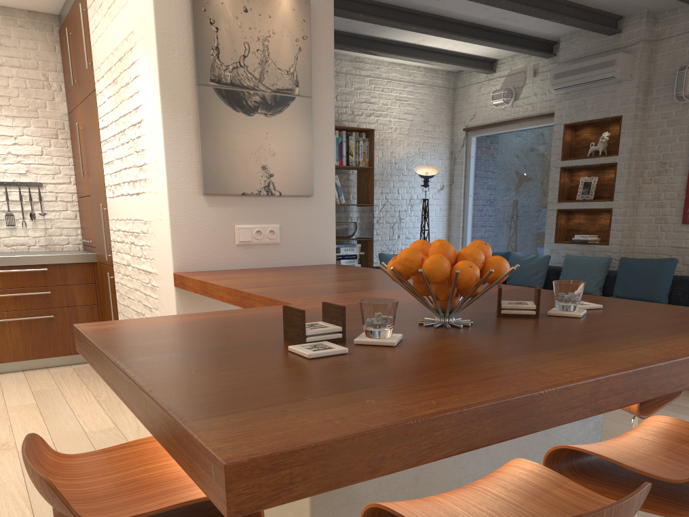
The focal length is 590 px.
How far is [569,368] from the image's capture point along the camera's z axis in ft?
3.62

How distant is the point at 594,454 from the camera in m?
1.27

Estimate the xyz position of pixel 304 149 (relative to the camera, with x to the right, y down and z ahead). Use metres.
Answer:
(-0.22, -0.59, 3.49)

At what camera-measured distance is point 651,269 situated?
543 cm

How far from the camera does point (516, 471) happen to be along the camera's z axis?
1.20 meters

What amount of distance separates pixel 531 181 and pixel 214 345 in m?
6.73

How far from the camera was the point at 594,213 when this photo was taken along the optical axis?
6.60 meters

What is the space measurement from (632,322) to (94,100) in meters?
3.96

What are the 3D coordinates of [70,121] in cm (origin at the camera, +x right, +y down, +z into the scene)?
(-230, -113, 527)

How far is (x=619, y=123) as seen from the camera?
20.9 ft

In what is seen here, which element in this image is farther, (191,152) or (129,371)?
(191,152)

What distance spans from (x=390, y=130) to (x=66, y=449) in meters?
5.90

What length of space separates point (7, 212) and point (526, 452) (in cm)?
491

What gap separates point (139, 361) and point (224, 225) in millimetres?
2140

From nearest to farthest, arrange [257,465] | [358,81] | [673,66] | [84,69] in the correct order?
[257,465] < [84,69] < [673,66] < [358,81]

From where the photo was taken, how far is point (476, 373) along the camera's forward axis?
1.07 meters

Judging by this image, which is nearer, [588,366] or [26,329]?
[588,366]

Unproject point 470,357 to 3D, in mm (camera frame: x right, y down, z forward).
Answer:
(257, 201, 1196)

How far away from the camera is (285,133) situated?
3.42 meters

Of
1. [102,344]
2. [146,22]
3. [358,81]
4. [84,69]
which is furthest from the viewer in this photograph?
[358,81]

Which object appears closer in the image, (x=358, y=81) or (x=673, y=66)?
(x=673, y=66)

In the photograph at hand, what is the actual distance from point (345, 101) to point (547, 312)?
20.3 feet

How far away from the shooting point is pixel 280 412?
33.6 inches
